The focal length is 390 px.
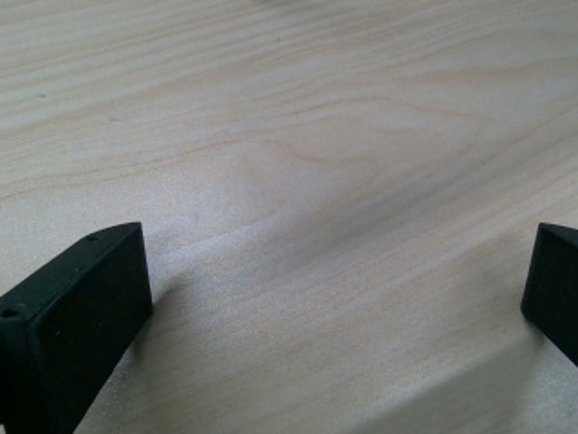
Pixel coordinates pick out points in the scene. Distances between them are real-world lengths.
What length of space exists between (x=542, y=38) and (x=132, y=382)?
0.218m

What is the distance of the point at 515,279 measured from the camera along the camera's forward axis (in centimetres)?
12.4

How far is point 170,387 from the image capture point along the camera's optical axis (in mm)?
112

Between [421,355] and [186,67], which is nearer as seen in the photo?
[421,355]

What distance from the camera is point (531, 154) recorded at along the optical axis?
0.483 ft

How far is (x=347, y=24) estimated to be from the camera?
184mm

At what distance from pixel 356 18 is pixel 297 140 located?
7.9 centimetres

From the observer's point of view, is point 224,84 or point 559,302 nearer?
point 559,302

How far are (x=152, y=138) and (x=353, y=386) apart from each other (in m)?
0.115

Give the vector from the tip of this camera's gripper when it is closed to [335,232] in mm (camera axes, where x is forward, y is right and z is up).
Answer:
(20, 3, 2)

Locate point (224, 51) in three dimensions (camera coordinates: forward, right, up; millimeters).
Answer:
(177, -29, 74)

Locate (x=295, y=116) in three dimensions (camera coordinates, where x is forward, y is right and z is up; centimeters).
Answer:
(15.8, 0.3, 4.0)

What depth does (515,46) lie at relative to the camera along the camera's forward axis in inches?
6.93

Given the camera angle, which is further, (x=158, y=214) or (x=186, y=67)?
(x=186, y=67)

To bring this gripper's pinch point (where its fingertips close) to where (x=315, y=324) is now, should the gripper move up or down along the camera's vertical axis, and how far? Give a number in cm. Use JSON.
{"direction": "down", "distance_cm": 2.5}

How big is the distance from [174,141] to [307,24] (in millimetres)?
88

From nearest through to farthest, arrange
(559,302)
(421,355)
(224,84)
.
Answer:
(559,302), (421,355), (224,84)

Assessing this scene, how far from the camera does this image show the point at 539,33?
0.179 meters

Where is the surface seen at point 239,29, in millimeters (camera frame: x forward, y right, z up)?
(184, -23, 87)

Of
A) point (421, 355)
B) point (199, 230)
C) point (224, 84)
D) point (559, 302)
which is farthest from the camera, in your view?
point (224, 84)

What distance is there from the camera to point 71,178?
0.146 m

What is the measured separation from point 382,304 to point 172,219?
0.076 m

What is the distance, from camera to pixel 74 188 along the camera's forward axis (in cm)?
14.4

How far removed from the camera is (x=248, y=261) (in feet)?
0.424

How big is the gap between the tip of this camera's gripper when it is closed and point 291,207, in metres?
0.030

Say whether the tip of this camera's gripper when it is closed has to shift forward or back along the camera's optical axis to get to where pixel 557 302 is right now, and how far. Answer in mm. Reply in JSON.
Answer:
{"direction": "back", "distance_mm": 29}

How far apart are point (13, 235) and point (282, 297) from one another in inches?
3.74
